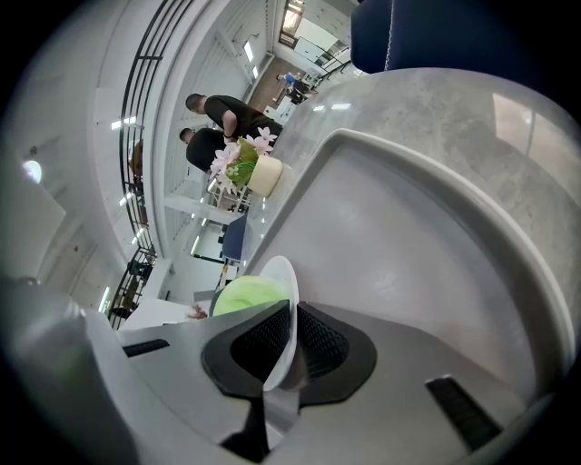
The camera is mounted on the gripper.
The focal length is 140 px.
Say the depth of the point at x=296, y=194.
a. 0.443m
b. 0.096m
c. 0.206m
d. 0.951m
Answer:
c.
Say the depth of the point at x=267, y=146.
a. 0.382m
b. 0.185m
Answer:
a.
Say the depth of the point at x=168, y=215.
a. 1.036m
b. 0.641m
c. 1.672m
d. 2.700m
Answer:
d.
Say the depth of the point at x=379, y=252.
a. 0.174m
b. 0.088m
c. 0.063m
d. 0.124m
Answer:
b.
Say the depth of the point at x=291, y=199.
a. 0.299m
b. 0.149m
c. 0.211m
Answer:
c.
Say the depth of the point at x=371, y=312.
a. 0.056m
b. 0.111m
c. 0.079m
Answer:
c.
